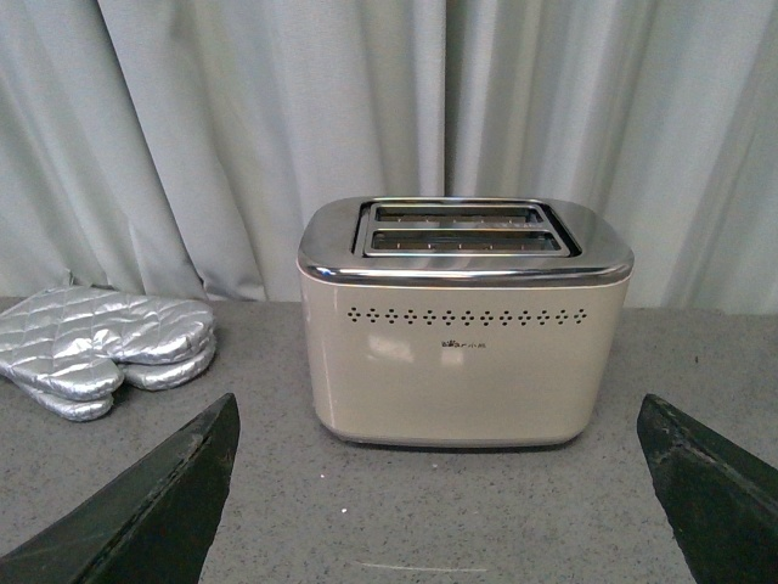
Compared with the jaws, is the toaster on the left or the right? right
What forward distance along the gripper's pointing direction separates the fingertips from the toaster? approximately 0.210m
